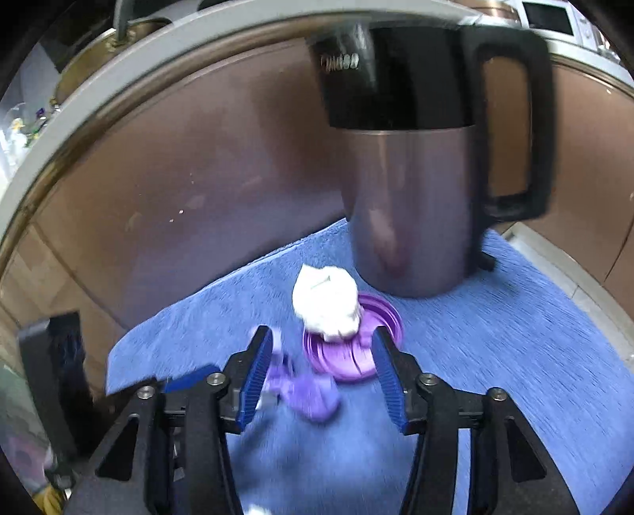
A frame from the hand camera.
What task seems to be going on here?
A gripper seems to be reaching for the small purple and white items on the cloth.
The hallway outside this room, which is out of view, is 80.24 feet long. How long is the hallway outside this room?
80.24 feet
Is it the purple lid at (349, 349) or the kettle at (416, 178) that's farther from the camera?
The purple lid is more distant.
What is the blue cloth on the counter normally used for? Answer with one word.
Drying
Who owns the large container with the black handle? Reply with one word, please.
Unknown
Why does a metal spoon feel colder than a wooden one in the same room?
Metal conducts heat away from your hand faster than wood does.
